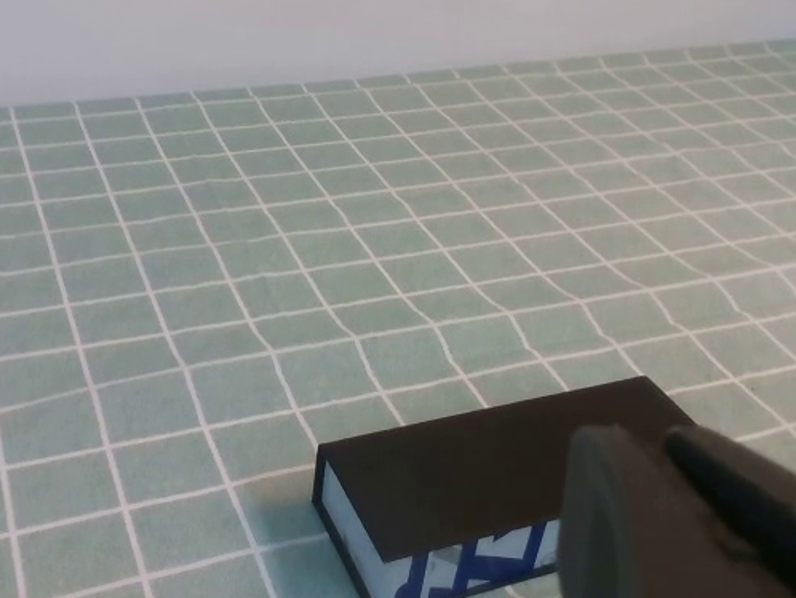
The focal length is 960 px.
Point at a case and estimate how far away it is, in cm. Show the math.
Pixel: (475, 482)
Edges: (490, 408), (527, 578)
Span in the image = sqrt((527 - 490)^2 + (578 - 408)^2) = 174 px
True span: about 7.4 cm
Depth = focal length * true span / span in the image = 960 * 7.4 / 174 = 40.8 cm
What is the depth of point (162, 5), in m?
0.741
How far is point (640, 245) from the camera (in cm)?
62.8
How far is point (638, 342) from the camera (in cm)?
54.4
